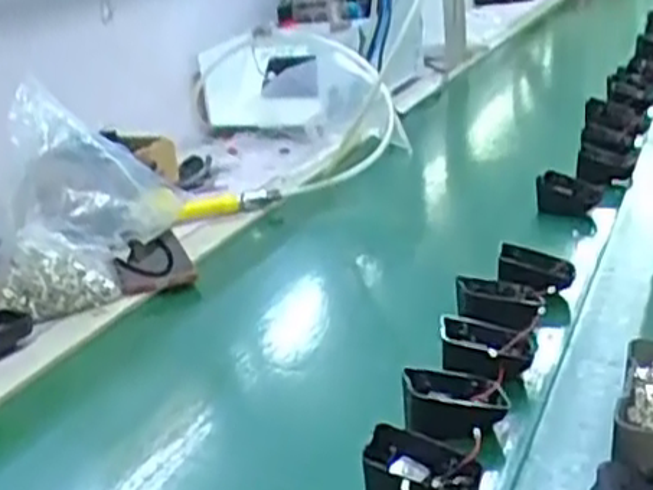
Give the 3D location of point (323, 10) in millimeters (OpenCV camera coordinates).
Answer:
(-6, -440, 1674)

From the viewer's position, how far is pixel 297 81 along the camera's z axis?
1.476 meters

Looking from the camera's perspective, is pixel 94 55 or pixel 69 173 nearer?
pixel 69 173

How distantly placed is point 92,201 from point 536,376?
42.6 centimetres

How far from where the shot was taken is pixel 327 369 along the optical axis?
1.175 metres

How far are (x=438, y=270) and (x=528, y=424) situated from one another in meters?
0.624

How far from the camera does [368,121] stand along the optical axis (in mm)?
1281

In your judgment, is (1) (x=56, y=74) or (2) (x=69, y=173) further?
(1) (x=56, y=74)

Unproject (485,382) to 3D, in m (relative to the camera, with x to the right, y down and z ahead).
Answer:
(0.109, 0.095, 0.620)

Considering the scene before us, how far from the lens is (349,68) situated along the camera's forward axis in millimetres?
1331

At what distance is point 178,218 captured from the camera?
3.597 feet

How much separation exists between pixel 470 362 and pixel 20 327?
15.84 inches

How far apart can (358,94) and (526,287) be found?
2.211 feet

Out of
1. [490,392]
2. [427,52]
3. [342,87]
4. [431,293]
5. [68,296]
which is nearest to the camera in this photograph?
[490,392]

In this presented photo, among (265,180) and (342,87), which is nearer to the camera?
(265,180)

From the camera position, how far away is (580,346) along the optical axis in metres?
0.690

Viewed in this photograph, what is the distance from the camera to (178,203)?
3.541 feet

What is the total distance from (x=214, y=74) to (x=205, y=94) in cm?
3.7

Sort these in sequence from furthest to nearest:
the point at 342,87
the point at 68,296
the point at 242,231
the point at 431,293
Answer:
the point at 342,87 > the point at 431,293 > the point at 242,231 > the point at 68,296

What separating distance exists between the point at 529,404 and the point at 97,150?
449 millimetres

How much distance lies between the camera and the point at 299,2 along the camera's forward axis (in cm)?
171.7

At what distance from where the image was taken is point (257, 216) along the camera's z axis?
111.5cm

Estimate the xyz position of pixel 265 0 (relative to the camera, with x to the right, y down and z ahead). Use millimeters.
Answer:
(-109, -441, 1604)
